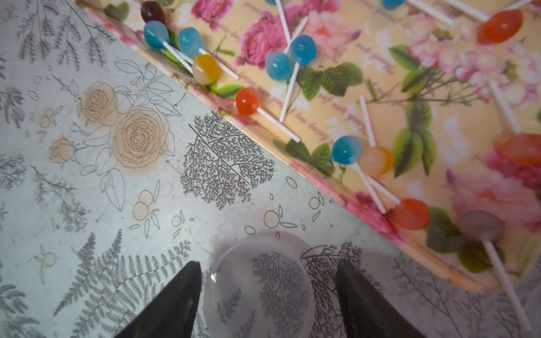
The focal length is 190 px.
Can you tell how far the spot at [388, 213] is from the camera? 98 mm.
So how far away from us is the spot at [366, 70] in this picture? 108 mm.
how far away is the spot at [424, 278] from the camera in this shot 96 mm.
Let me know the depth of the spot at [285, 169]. 111 mm.
